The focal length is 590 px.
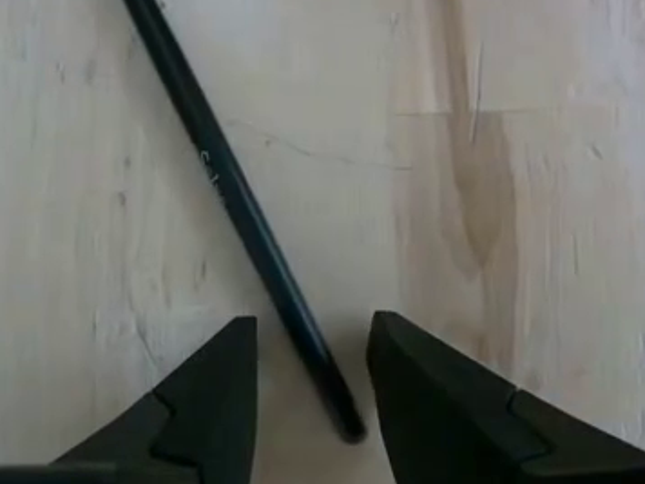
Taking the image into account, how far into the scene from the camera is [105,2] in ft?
0.353

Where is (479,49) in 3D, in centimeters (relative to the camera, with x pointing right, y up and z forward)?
(2.7, 3.4, 10.7)

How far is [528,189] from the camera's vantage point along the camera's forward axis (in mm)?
104

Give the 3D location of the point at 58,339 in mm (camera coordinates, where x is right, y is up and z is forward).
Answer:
(-45, -17, 97)

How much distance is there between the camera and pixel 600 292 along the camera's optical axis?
0.333 feet

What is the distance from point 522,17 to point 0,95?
9.6 centimetres

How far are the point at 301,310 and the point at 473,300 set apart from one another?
0.094 feet

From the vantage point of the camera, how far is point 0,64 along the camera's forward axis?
10.5 centimetres

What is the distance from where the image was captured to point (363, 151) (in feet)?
0.339

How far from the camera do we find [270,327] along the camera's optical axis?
99mm

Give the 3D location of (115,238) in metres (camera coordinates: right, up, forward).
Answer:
(-0.036, 0.001, 0.100)

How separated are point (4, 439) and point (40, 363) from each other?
0.56 inches

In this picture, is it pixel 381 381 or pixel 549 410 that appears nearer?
pixel 549 410

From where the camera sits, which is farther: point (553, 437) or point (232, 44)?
point (232, 44)

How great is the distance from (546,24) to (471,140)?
0.026 metres

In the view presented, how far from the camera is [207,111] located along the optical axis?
10.2 cm

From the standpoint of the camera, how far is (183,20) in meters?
0.107

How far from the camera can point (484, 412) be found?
6.9 cm

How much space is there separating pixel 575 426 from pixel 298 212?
53 millimetres

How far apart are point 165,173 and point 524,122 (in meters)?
0.063
